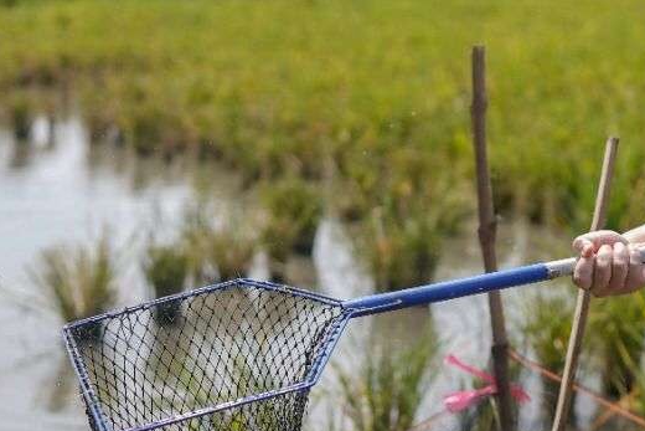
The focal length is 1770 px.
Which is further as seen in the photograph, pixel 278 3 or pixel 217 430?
pixel 278 3

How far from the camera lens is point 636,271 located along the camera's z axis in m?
2.67

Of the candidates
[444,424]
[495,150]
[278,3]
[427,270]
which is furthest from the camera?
[278,3]

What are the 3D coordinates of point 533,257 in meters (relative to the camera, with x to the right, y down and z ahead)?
(1.11, 0.22, 9.24)

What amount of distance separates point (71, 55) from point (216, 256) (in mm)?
10080

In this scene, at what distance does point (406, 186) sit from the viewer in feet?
30.9

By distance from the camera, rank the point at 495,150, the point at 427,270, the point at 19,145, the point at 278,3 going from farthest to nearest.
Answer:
the point at 278,3 → the point at 19,145 → the point at 495,150 → the point at 427,270

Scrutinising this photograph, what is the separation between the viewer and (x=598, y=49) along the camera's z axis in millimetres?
17044

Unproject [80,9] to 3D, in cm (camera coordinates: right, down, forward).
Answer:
(-303, -258, 2276)

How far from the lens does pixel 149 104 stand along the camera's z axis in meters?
14.0

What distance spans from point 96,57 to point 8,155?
14.0ft

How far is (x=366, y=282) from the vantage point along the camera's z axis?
8.50 metres

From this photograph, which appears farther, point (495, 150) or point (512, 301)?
point (495, 150)

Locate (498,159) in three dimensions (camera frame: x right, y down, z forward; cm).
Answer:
(104, -33, 1050)

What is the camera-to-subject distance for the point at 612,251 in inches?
104

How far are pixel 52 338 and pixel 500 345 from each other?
3.96 meters

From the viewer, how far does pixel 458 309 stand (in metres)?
7.67

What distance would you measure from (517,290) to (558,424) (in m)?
3.45

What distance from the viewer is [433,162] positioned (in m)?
10.6

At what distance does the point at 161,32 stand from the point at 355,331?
42.1 ft

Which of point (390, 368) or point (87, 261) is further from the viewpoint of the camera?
point (87, 261)

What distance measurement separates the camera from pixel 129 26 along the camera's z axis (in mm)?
20455

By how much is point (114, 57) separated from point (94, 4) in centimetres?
608
